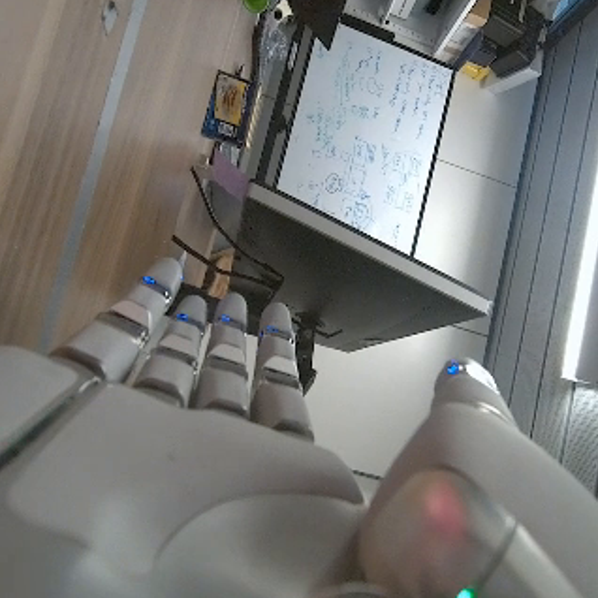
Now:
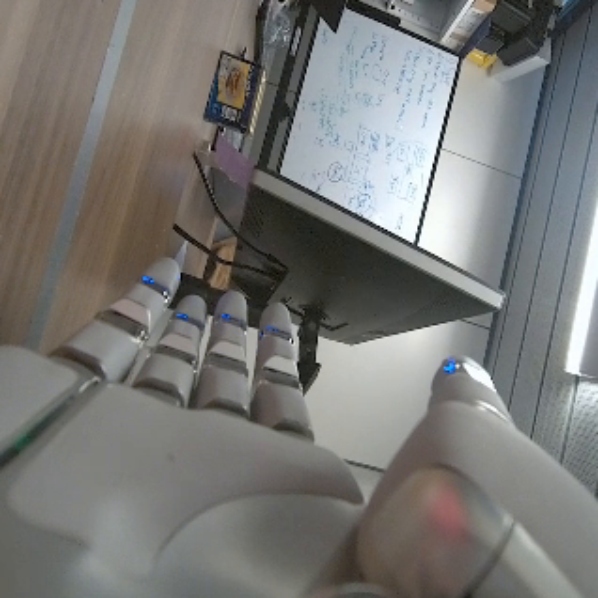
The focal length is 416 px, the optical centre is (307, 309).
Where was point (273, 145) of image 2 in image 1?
[271, 157]
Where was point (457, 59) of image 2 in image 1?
[451, 71]
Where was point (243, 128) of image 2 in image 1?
[240, 143]
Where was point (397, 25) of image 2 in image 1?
[392, 40]
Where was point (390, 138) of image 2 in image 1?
[386, 149]
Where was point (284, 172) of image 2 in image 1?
[281, 183]
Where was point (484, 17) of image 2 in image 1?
[476, 31]
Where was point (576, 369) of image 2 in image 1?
[572, 375]
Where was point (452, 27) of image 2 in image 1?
[445, 40]
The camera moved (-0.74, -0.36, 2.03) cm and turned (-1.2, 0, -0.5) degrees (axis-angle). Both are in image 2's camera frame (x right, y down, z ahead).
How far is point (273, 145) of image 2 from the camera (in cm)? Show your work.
In image 1: (271, 157)
Lens distortion: small, but non-square pixels can throw off triangulation
Depth by eye ≈ 202.9 cm
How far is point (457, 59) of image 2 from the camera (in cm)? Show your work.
In image 1: (451, 71)
Lens distortion: small, but non-square pixels can throw off triangulation
Depth by eye ≈ 218.0 cm
